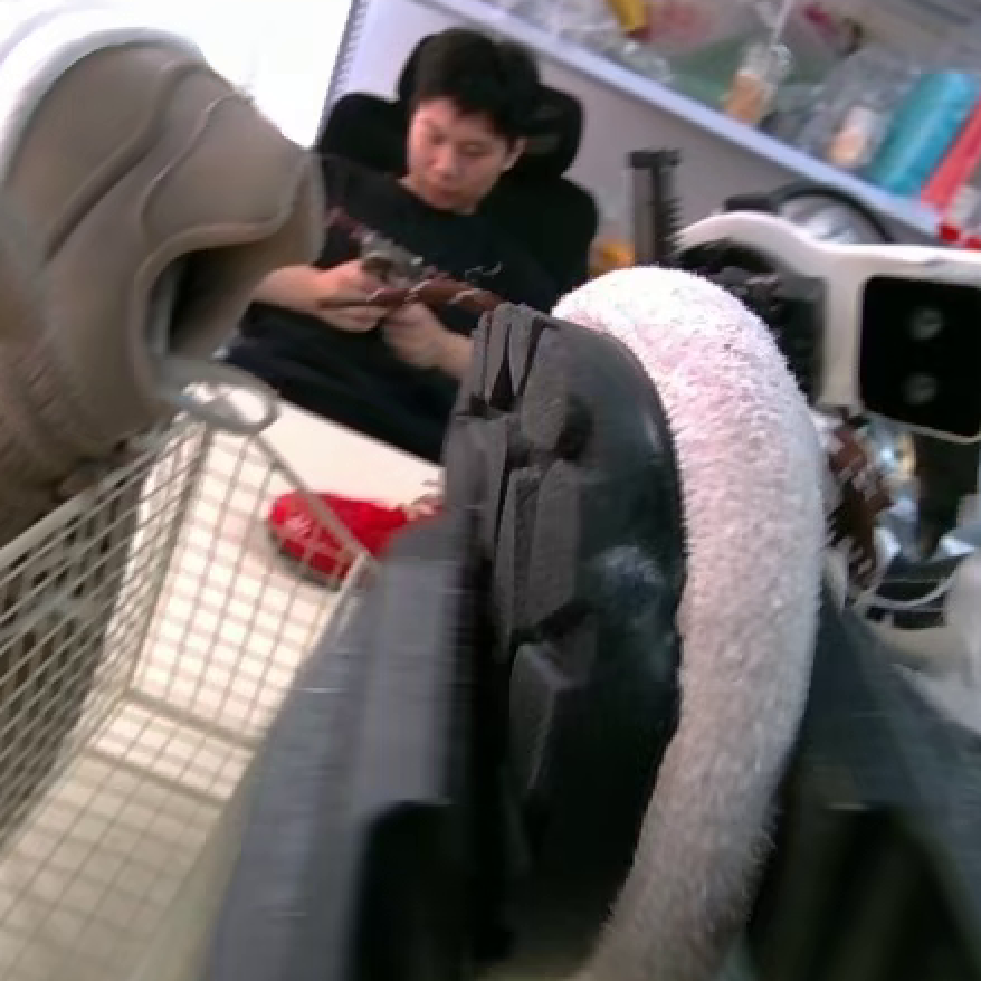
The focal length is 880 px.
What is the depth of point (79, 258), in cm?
22.5
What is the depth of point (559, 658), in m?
0.062
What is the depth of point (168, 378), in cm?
24.8
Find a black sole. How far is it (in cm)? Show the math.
Pixel: (559, 456)
Endpoints: (548, 319), (599, 931)
Size in the image = sqrt((599 - 548)^2 + (931 - 319)^2) = 614 px
Actual size ≈ 5.0 cm
Depth = focal length * actual size / size in the image = 880 * 5.0 / 614 = 7.2 cm
